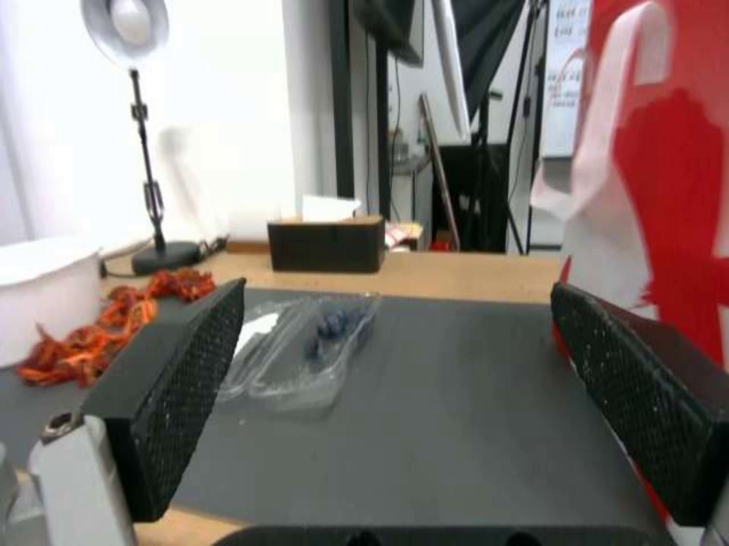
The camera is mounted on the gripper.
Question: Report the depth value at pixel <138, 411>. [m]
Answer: Roughly 0.07 metres.

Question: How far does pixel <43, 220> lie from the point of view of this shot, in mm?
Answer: Estimated at 1106 millimetres.

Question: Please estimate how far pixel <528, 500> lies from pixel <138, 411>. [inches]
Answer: ~12 inches

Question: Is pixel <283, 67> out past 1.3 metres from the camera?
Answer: No.

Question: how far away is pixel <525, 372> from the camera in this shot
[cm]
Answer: The depth is 43 centimetres.

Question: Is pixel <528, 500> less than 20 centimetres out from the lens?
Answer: No.

